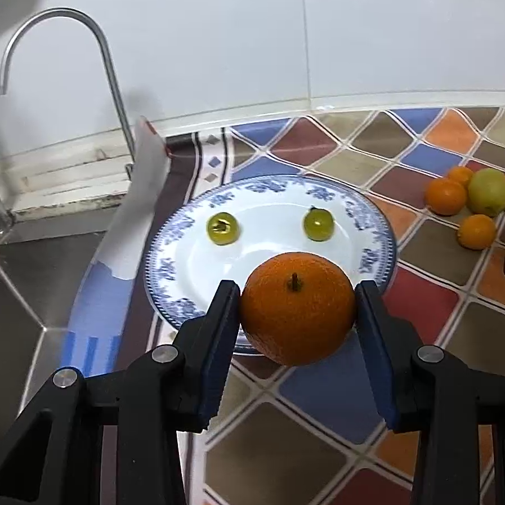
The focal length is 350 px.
### In image coordinates, is the orange at (297, 308) located right or left of the blue-patterned plate at (379, 238)?
Left

### The orange at (297, 308) stays put; if you carried the blue-rimmed plate at (177, 264) there, would you move it right or left across the image?
Right

### Measured from the camera, is the orange at (297, 308) farther or closer than the blue-rimmed plate at (177, 264)?
Closer

### The orange at (297, 308) narrower than 2cm?
No

